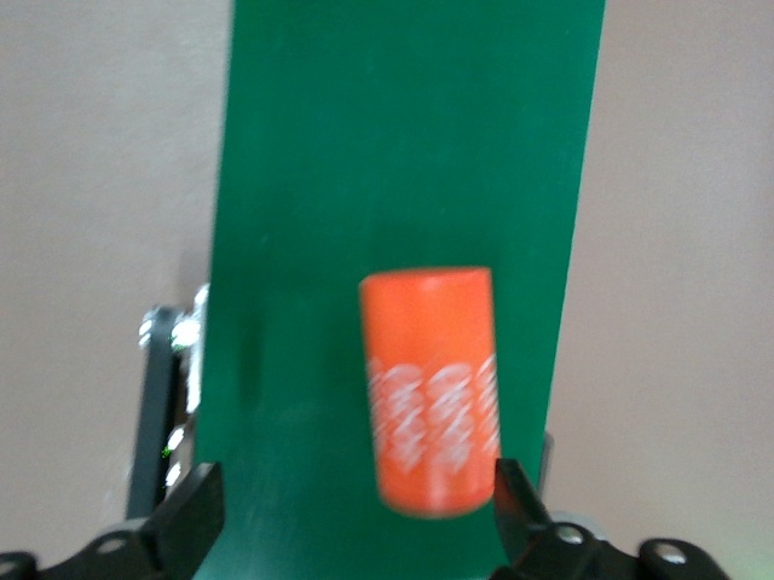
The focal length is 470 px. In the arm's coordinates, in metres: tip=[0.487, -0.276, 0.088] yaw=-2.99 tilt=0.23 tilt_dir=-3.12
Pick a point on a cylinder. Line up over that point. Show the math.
Cylinder: pixel (428, 319)
Where the gripper would land: (348, 436)
Offset right in the picture ≈ 0.020 m
Offset up in the picture ≈ 0.056 m
Picture right, in the arm's axes = (cos(yaw), sin(yaw)) = (cos(-2.99), sin(-2.99)) = (-0.989, -0.151)
Picture up, in the arm's axes = (-sin(yaw), cos(yaw)) = (0.151, -0.989)
Move = offset right × picture right + offset up × picture up = 0.020 × (-0.989, -0.151) + 0.056 × (0.151, -0.989) = (-0.011, -0.058) m
Target = tip + move = (0.487, -0.276) + (-0.011, -0.058) = (0.476, -0.334) m
Length of the move = √((-0.011)² + (-0.058)²) = 0.059 m
Lined up before moving (within 0.02 m)? 0.059 ≥ 0.02, so no
